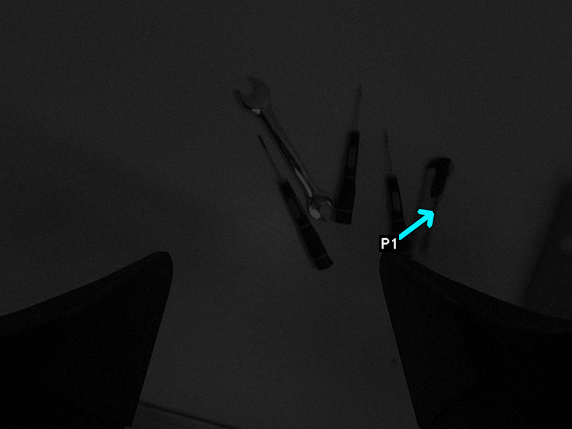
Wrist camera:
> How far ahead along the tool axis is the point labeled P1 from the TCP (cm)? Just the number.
17.2
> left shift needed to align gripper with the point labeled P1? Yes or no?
No
